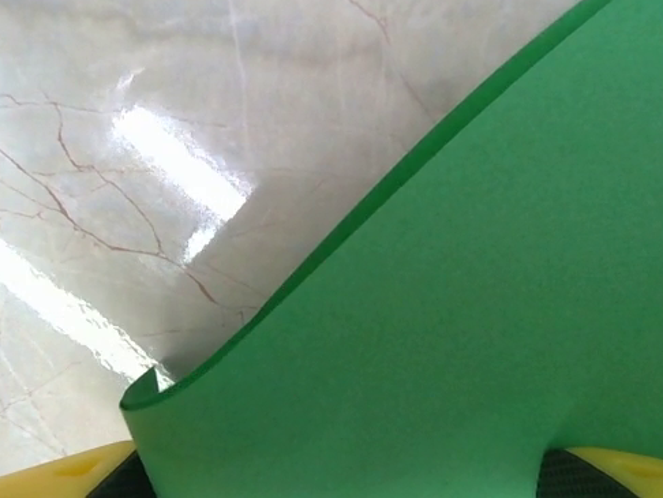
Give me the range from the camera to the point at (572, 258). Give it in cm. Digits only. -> 7.3
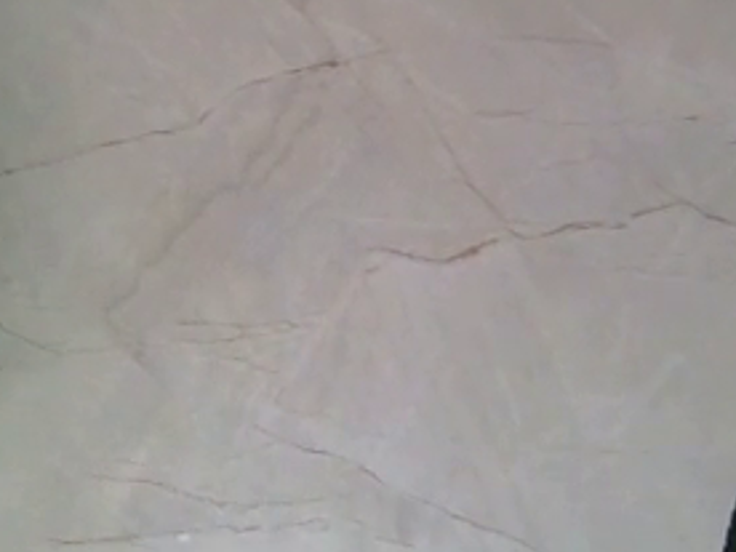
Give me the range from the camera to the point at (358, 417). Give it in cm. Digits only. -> 25.1
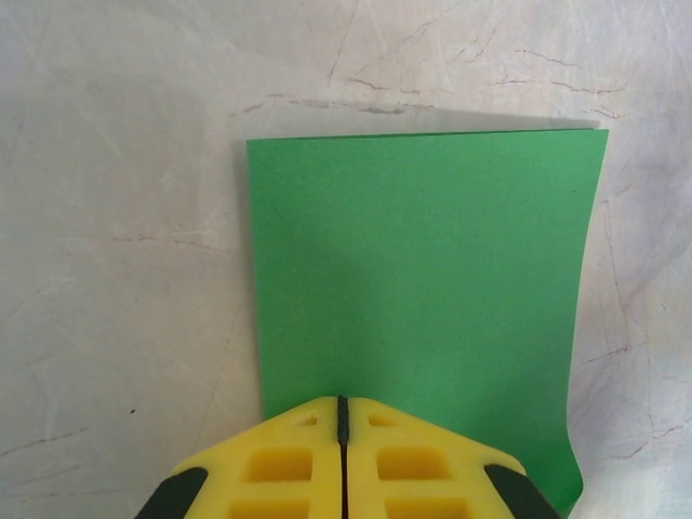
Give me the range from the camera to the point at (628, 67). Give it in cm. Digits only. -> 11.5
